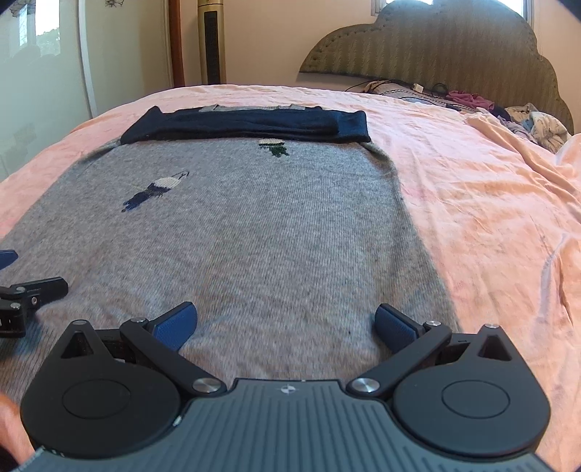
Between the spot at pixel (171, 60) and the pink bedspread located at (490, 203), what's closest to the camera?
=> the pink bedspread located at (490, 203)
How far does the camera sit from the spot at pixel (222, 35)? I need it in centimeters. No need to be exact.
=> 103 centimeters
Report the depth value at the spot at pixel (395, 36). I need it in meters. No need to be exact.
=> 1.03 meters
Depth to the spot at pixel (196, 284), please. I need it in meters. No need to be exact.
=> 0.16 meters
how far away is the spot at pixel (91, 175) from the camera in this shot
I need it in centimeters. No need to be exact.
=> 27 centimeters
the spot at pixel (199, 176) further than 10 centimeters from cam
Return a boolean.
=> true
